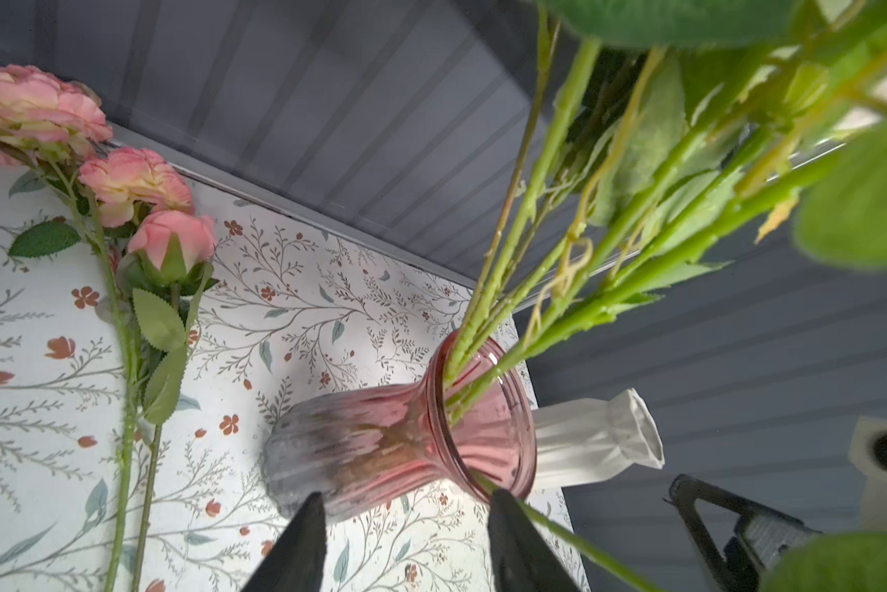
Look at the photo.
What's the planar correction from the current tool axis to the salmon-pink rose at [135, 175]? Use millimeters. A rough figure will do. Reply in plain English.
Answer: In the gripper frame, pointing the fingers straight at the salmon-pink rose at [135, 175] calls for a shift of 209 mm to the left and 54 mm up.
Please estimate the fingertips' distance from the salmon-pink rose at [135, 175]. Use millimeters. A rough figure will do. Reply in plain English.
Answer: The gap from the gripper tips to the salmon-pink rose at [135, 175] is around 314 mm.
